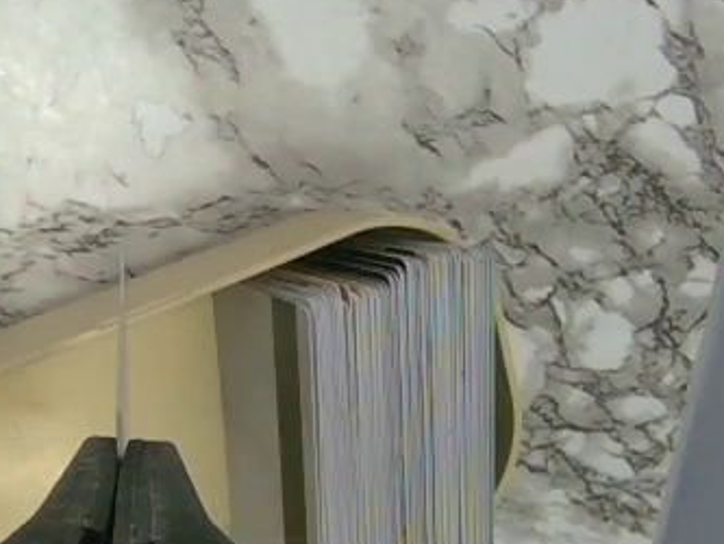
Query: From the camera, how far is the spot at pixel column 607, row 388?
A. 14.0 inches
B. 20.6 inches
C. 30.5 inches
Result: A
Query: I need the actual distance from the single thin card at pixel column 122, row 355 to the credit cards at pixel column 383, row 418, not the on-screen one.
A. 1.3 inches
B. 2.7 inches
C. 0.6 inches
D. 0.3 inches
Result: B
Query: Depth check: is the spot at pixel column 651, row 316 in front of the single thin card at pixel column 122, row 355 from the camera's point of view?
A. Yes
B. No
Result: B
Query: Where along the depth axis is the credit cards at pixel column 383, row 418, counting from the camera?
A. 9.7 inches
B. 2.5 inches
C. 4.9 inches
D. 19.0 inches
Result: A
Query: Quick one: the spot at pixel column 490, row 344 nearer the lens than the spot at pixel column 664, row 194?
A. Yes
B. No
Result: A
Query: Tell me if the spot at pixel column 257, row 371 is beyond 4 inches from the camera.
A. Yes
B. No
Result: A
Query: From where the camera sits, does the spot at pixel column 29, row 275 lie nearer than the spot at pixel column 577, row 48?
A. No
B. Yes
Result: B
